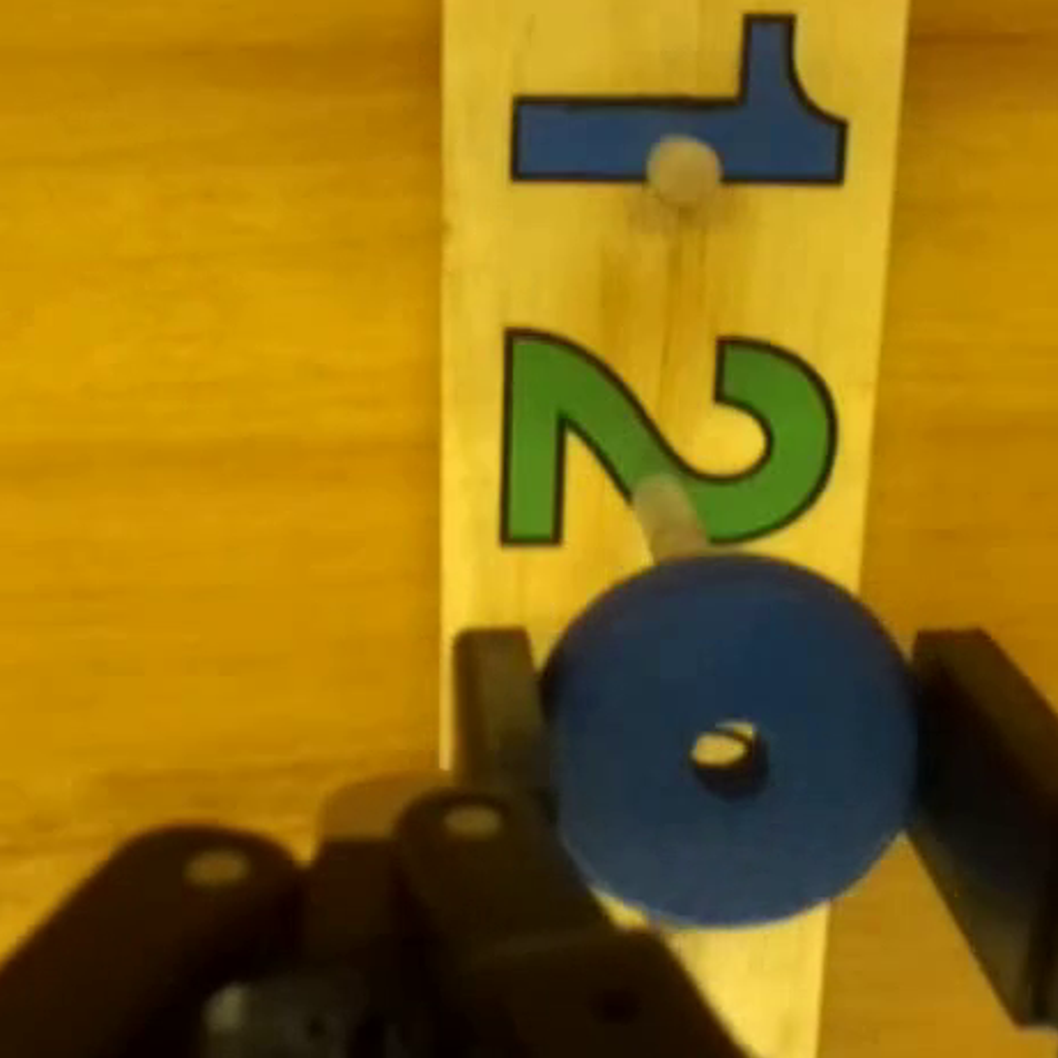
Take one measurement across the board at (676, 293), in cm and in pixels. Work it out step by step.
Real size ≈ 5.5 cm
Endpoints: (442, 291), (882, 296)
Size in pixels = √((882 - 442)² + (296 - 291)²) = 440 px
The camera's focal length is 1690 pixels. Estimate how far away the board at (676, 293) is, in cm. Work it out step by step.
Depth = focal length · real size / size in pixels = 1690 · 5.5 / 440 = 21.1 cm
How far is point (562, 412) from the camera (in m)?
0.21
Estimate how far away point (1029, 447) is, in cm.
22.0
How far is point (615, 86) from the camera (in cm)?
20.3
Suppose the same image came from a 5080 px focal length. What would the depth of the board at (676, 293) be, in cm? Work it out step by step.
Depth = focal length · real size / size in pixels = 5080 · 5.5 / 440 = 63.5 cm
